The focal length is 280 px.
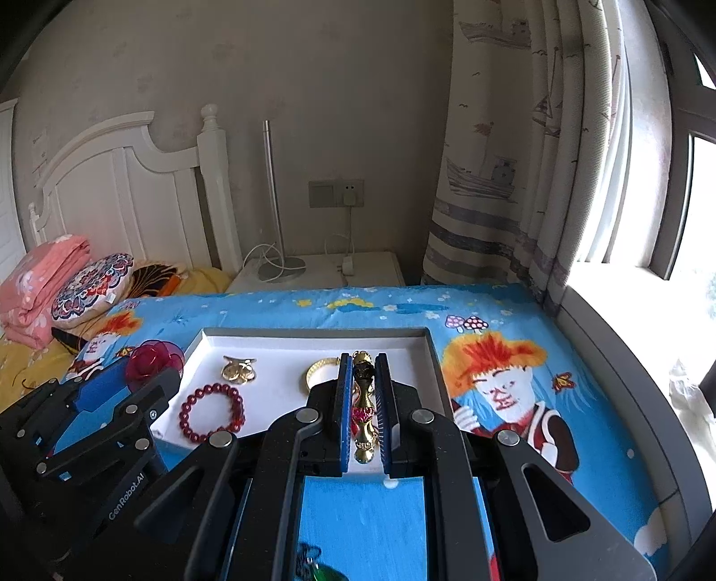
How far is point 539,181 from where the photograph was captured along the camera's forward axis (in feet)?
1.25

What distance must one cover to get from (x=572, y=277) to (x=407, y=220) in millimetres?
602

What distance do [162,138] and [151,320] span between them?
75.1 cm

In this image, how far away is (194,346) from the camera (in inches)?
11.87

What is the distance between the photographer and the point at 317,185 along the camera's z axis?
813 millimetres

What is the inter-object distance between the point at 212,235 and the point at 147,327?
23.40 inches

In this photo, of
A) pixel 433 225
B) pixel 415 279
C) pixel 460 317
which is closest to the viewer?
pixel 460 317

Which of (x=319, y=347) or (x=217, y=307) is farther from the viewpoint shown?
(x=217, y=307)

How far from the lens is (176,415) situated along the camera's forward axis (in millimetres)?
231

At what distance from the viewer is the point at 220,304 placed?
0.41 m

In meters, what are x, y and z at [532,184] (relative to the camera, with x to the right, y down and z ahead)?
(0.317, -0.204, 0.404)

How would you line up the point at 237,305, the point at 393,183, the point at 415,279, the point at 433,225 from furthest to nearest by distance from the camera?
the point at 415,279 > the point at 393,183 > the point at 433,225 > the point at 237,305

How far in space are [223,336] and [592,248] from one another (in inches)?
25.35

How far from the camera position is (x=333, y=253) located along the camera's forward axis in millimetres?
927

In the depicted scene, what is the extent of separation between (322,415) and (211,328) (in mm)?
309

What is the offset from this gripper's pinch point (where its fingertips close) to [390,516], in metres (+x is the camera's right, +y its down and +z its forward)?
(0.023, 0.138, 0.036)

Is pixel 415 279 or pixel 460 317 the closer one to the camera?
pixel 460 317

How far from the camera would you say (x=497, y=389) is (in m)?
0.27

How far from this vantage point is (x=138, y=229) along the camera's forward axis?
0.80 m

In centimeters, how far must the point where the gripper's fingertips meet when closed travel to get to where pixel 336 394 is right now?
4.6

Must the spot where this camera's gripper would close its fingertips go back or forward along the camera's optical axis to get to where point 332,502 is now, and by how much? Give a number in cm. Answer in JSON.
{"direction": "forward", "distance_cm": 4.8}

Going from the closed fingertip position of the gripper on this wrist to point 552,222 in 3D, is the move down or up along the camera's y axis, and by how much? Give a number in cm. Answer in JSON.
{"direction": "up", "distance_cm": 14.9}

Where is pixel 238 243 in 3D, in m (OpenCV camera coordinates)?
(-0.421, -0.182, 0.885)

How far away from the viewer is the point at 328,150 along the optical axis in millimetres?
757

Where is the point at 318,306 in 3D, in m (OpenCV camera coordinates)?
(-0.060, 0.016, 0.402)

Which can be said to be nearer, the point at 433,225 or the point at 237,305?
the point at 237,305

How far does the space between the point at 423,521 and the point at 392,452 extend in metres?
0.17
